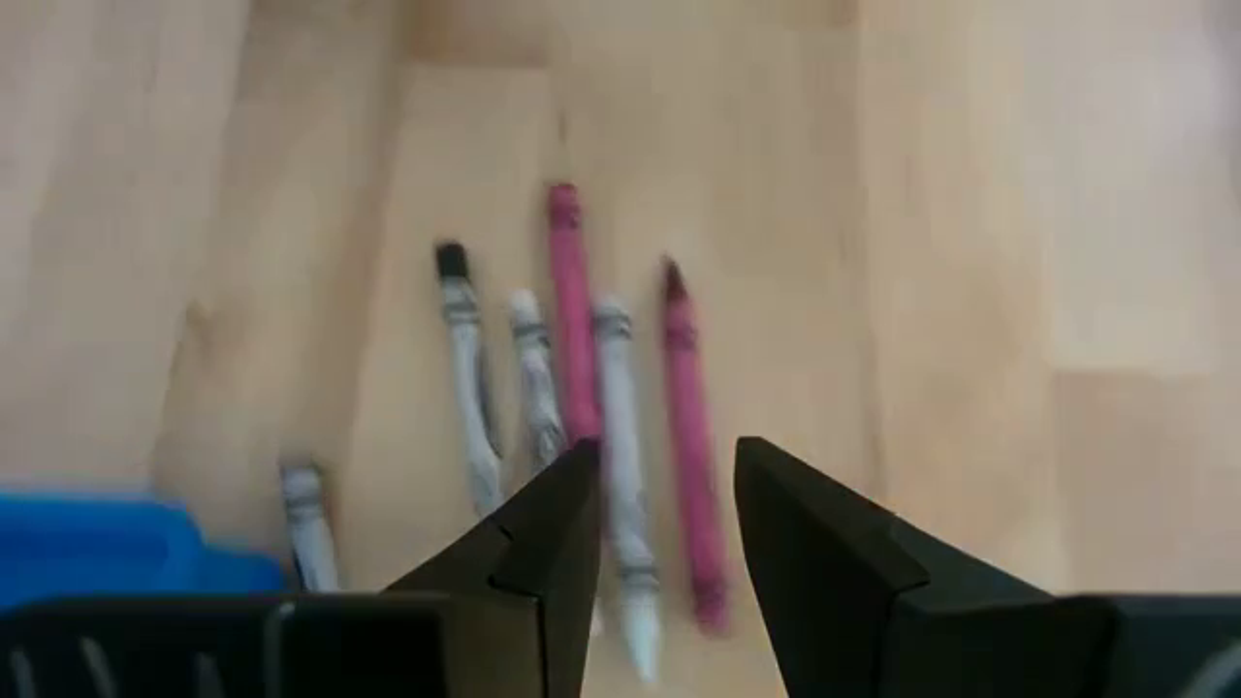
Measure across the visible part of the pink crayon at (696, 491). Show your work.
Physical size ≈ 9.2 cm
Endpoints: (670, 260), (713, 631)
Size in the image = sqrt((713 - 670)^2 + (631 - 260)^2) = 373 px
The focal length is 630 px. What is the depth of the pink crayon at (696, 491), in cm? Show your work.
Depth = focal length * physical size / size in the image = 630 * 9.2 / 373 = 15.5 cm
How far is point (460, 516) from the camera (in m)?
0.15
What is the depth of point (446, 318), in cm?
15.9
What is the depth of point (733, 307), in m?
0.17
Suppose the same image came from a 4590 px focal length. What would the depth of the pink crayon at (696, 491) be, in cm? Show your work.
Depth = focal length * physical size / size in the image = 4590 * 9.2 / 373 = 113.2 cm
